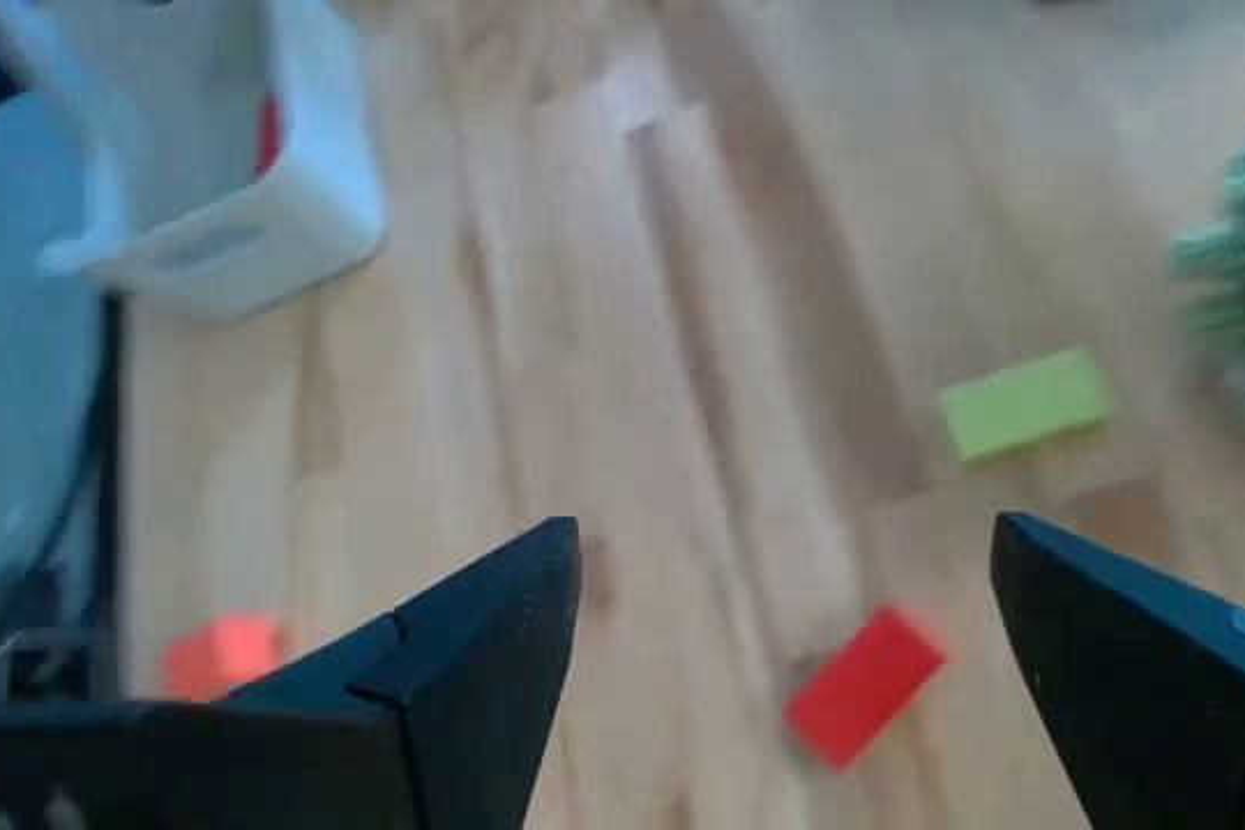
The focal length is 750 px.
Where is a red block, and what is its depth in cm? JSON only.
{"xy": [863, 683], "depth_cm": 28.2}
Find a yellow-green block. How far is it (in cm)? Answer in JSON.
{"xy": [1043, 400], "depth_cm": 29.8}
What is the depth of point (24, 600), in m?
0.352
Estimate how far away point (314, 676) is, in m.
0.062
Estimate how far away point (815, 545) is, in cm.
31.6
